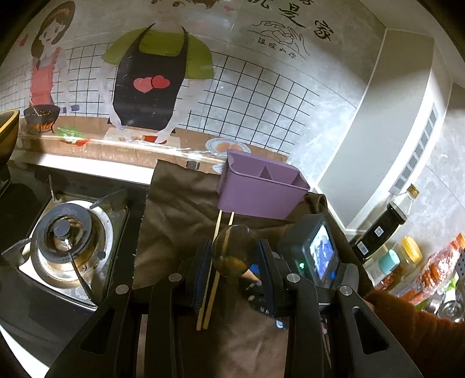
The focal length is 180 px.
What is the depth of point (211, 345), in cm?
17.6
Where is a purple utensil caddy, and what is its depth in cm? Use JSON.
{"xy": [254, 185], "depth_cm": 34.3}
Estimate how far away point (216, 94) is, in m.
0.35
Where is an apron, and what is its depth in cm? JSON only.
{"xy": [149, 80], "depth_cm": 30.0}
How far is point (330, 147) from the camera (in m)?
0.47
